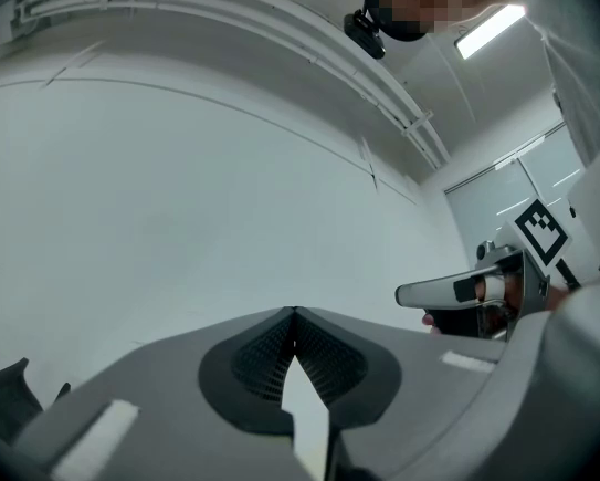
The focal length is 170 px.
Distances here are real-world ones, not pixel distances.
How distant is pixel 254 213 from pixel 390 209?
116.1 cm

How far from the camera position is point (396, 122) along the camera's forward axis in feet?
4.408

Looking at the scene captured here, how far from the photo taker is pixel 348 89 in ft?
5.032

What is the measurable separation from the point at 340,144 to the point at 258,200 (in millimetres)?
1003

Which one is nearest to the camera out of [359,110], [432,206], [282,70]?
[282,70]

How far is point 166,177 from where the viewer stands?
473mm

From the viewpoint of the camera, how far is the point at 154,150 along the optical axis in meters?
0.459

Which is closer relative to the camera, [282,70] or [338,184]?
[338,184]

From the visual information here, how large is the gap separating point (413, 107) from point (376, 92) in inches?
17.90

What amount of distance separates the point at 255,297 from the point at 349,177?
38.76 inches

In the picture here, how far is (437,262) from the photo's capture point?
1.614m

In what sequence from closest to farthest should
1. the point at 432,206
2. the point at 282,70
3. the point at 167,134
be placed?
the point at 167,134 → the point at 282,70 → the point at 432,206

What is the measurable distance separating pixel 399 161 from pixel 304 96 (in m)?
1.588

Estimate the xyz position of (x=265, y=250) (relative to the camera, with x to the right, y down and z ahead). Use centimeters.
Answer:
(-12.8, 3.8, 61.5)

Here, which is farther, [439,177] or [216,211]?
[439,177]

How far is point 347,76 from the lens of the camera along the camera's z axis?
0.954 metres

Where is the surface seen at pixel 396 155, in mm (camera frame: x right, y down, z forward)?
(1410, -1201, 2047)

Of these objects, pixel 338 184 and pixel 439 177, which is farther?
pixel 439 177

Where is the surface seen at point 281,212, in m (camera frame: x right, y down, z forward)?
(-0.080, -0.118, 0.702)

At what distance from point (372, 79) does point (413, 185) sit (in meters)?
1.498

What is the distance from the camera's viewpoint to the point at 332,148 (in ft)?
3.598

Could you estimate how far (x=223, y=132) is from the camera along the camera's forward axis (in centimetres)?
65.7

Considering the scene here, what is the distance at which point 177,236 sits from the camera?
1.501 ft
